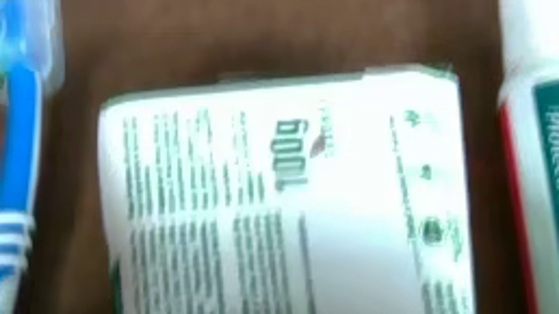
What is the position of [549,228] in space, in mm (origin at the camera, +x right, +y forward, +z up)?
(44, 114, -12)

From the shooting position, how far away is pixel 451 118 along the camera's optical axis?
108 mm

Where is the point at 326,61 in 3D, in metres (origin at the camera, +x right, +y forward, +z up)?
(0.009, 0.141, 0.018)

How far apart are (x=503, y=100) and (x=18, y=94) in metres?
0.085

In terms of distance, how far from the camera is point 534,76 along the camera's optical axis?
121 millimetres

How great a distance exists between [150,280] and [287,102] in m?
0.032

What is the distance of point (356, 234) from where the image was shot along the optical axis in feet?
0.319

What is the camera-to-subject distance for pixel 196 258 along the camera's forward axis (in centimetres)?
9.6

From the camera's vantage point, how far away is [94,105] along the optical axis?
133 mm

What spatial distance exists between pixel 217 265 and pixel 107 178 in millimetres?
21

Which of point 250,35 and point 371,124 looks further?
point 250,35

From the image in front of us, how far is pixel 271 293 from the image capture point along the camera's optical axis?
0.094 m

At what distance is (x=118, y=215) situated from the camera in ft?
0.325

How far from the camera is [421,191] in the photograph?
10.0cm

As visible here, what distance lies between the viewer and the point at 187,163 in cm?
10.1

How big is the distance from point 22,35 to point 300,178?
54mm

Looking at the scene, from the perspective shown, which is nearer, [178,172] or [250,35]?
[178,172]

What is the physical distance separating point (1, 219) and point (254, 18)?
6.2 centimetres

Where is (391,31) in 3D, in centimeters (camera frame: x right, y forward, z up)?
(2.2, 14.5, 2.5)
